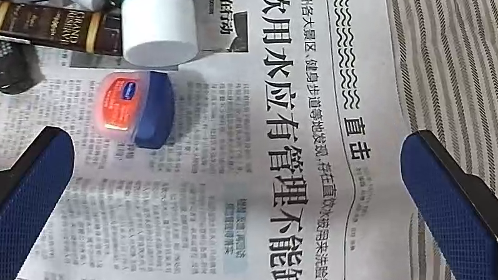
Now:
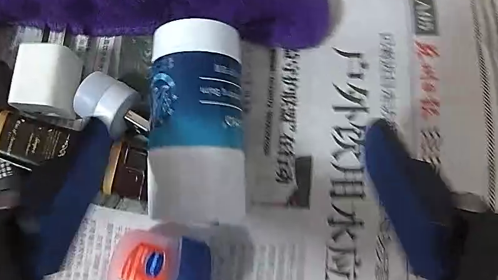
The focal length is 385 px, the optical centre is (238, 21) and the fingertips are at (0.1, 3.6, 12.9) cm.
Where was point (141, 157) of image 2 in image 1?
[116, 20]
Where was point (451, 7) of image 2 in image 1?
out of view
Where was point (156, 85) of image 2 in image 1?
out of view
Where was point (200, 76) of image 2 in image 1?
out of view
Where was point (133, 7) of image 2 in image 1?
out of view
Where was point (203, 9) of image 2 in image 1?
out of view
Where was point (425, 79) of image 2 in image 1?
out of view
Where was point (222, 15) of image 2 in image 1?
out of view
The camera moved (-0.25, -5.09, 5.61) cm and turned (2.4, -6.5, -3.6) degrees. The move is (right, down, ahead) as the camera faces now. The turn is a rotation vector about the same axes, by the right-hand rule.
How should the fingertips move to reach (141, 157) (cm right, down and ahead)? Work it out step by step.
In image 1: (116, 20)
Lens distortion: too large to triangulate
Depth ≈ 14.5 cm
Right of the camera ≈ -3.9 cm
Down from the camera ≈ 5.5 cm
From the fingertips = (right, down, depth) - fingertips = (-3.9, 5.5, 14.5) - (0.1, 3.6, 12.9) = (-4.0, 1.9, 1.6) cm
Would the fingertips close on that exact spot? no
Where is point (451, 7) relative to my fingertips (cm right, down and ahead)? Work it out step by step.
In image 1: out of view, so can't triangulate
Depth ≈ 16.6 cm
Right of the camera ≈ 10.3 cm
Down from the camera ≈ -0.6 cm
From the fingertips = (right, down, depth) - fingertips = (10.3, -0.6, 16.6) - (0.1, 3.6, 12.9) = (10.2, -4.2, 3.7) cm
Would the fingertips close on that exact spot? no
